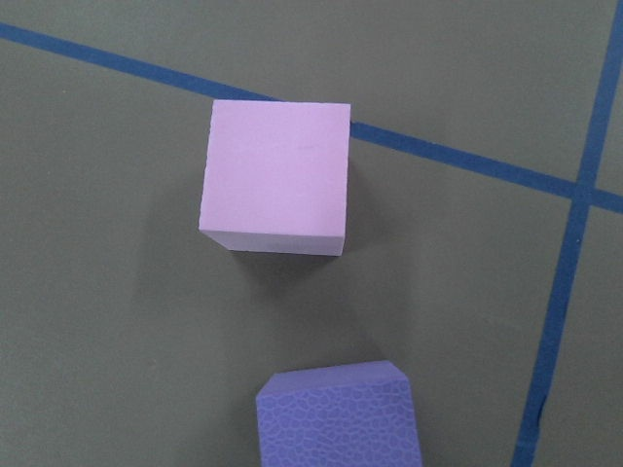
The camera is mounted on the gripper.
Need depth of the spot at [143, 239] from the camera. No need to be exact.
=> The spot at [143, 239] lies at roughly 26cm from the camera.
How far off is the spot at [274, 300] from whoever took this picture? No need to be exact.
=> From the viewpoint of this photo, the spot at [274, 300] is 25cm away.
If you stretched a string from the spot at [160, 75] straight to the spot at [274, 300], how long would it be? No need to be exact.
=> A straight line from the spot at [160, 75] to the spot at [274, 300] would be 15cm long.
